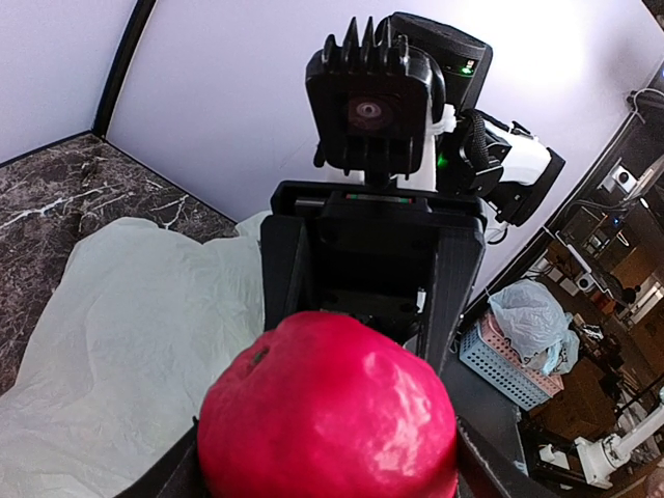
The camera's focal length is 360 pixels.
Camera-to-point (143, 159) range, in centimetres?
77.3 cm
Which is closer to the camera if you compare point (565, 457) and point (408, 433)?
point (408, 433)
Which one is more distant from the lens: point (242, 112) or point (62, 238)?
point (242, 112)
